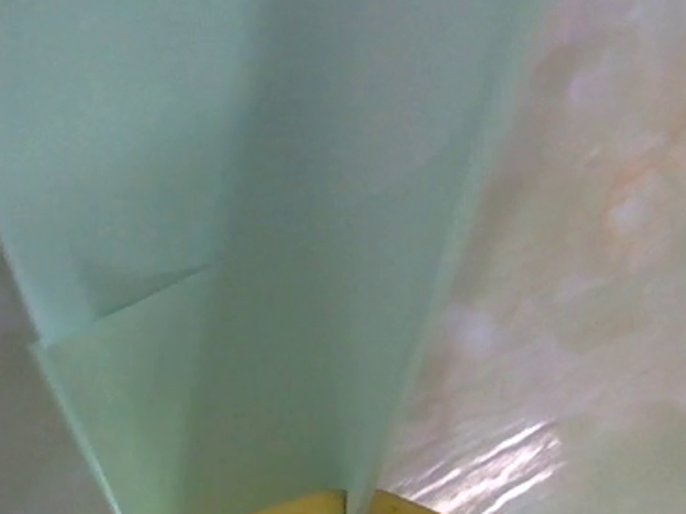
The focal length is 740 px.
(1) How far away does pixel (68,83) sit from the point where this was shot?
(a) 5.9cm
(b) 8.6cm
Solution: (b) 8.6cm
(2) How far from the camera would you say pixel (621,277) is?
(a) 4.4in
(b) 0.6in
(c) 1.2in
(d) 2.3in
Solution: (a) 4.4in
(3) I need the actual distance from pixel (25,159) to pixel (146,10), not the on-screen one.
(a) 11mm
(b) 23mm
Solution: (b) 23mm
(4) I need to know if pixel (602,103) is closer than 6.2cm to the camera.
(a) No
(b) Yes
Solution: (a) No
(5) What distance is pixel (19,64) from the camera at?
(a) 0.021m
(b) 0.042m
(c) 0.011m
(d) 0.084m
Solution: (d) 0.084m
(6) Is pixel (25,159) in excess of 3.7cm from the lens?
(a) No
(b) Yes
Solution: (b) Yes
